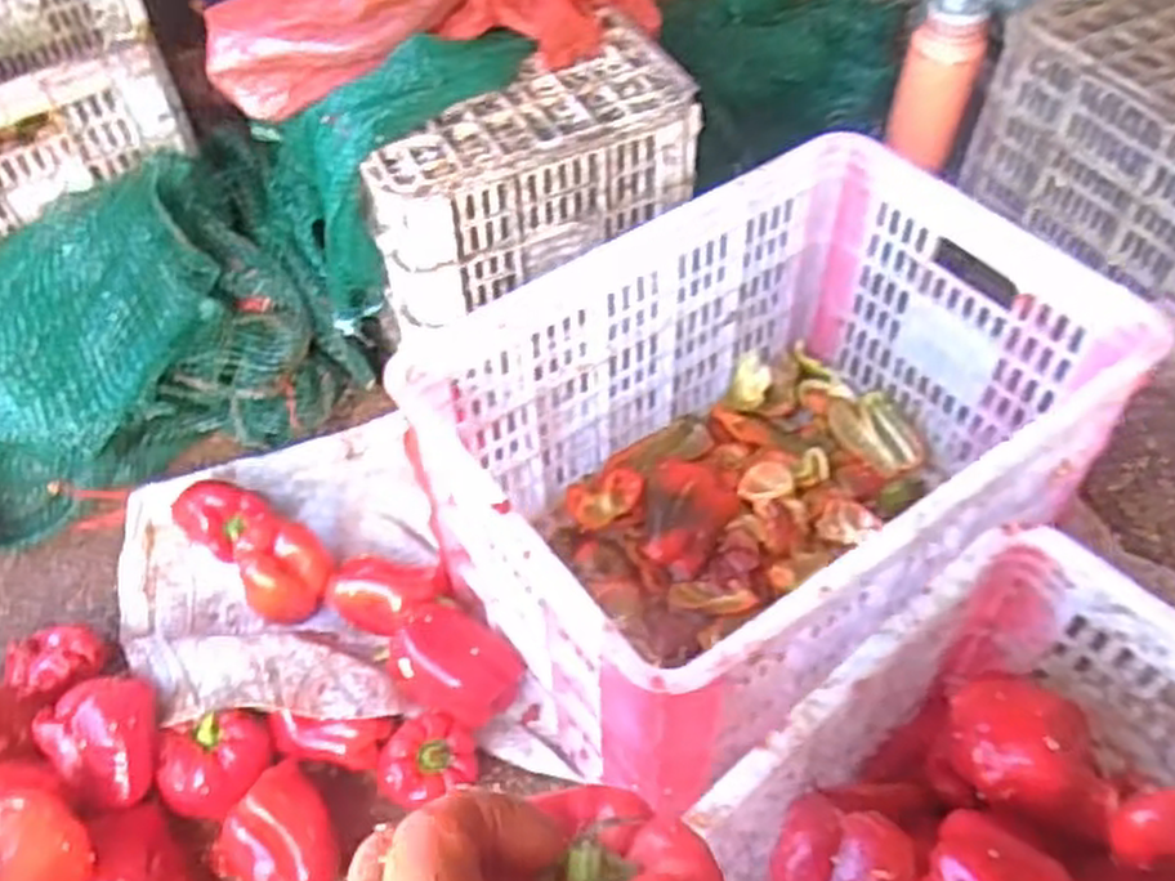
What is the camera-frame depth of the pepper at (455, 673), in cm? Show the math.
Edge pixels: (393, 631), (513, 699)
True span parallel to the image plane ~ 11.9 cm
Apparent span = sqrt((513 - 393)**2 + (699 - 631)**2) = 138 px
Focal length ~ 1010 px
Distance = focal length * true span / apparent span = 1010 * 11.9 / 138 = 87.1 cm
